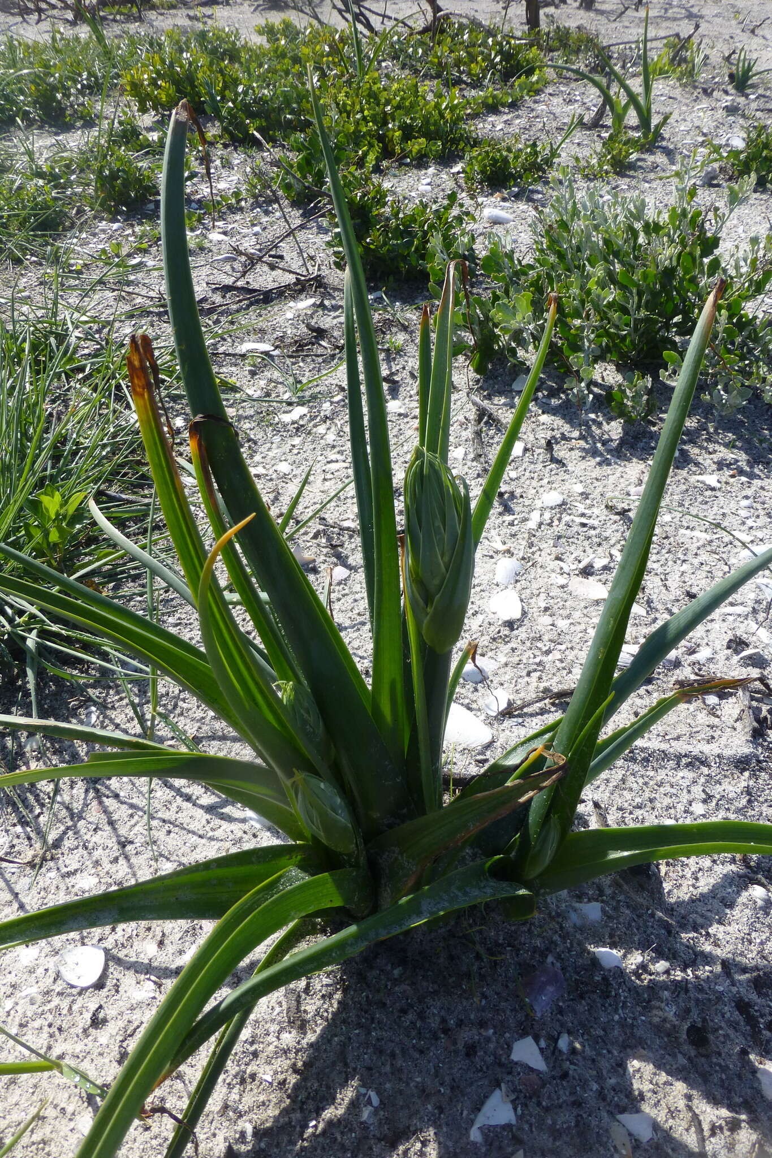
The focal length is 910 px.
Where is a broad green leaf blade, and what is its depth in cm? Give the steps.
Location: (265, 536)
Edges: (172, 113), (381, 826)
Apparent size = √((381 − 172)² + (826 − 113)²) = 743 px
Real size ≈ 35.4 cm
Depth = focal length × real size ÷ apparent size = 910 × 35.4 ÷ 743 = 43.4 cm
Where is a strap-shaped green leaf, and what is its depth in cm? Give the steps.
Location: (378, 472)
Edges: (308, 73), (401, 762)
Apparent size = √((401 − 308)² + (762 − 73)²) = 695 px
Real size ≈ 35.6 cm
Depth = focal length × real size ÷ apparent size = 910 × 35.6 ÷ 695 = 46.6 cm
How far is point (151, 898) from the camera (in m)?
0.44
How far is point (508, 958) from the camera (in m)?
0.54
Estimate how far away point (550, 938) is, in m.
0.55
